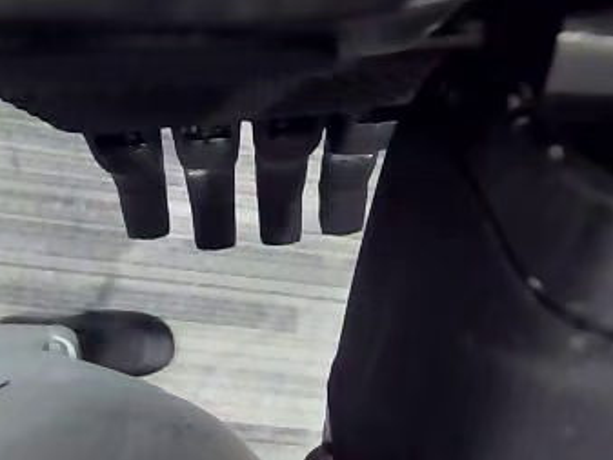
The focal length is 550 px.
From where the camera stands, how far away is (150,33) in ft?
0.19

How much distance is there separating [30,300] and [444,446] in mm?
560

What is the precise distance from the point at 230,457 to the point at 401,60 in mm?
84

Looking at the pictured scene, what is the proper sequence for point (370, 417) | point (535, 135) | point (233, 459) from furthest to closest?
point (233, 459)
point (370, 417)
point (535, 135)

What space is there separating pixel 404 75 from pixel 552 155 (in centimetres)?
2.4

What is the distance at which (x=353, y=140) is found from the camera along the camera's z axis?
5.68 inches

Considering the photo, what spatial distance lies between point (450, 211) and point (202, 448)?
7.7 centimetres

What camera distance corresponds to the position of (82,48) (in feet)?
0.20

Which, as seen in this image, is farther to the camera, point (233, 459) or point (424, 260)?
point (233, 459)

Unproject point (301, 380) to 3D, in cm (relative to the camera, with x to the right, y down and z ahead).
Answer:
(-0.7, 16.1, 59.7)

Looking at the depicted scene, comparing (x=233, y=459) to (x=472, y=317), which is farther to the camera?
(x=233, y=459)

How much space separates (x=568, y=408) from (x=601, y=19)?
0.03 meters

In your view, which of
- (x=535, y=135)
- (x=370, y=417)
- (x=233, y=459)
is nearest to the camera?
(x=535, y=135)

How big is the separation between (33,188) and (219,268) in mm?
210

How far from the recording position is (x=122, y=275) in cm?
55.7

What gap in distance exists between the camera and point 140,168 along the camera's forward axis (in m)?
0.15

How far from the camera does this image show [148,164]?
149 millimetres

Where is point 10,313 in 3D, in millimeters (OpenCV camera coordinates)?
(-297, 84, 526)

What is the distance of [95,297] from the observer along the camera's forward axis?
548 mm

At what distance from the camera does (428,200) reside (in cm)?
5.3

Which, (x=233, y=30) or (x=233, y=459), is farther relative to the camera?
(x=233, y=459)

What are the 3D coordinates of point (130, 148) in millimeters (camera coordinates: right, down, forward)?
(-45, -21, 135)

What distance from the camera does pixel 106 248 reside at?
55.4 cm
